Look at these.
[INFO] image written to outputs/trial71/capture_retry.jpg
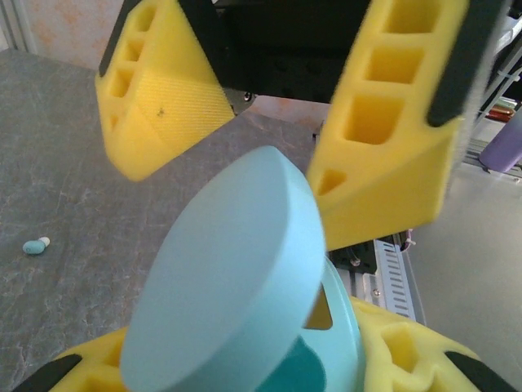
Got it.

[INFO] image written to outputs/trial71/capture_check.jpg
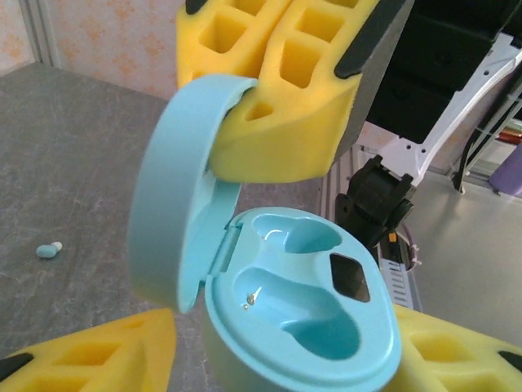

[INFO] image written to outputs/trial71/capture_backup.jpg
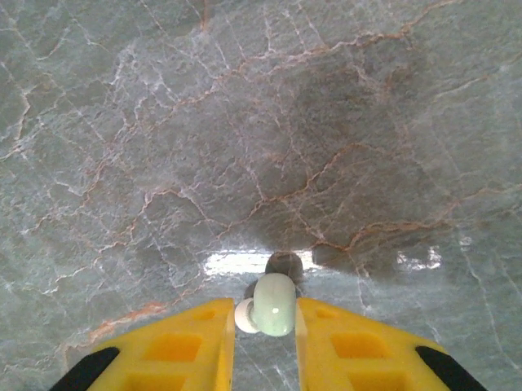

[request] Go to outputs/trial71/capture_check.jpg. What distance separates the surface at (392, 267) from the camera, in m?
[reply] I'd say 0.511m.
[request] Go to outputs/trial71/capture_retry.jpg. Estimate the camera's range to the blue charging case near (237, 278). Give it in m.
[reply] That's 0.055m.
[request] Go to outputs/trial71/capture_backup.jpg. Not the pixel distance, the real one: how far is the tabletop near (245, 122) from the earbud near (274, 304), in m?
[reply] Somewhere around 0.058m.
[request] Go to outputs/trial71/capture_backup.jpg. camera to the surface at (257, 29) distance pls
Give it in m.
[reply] Depth: 0.089m.
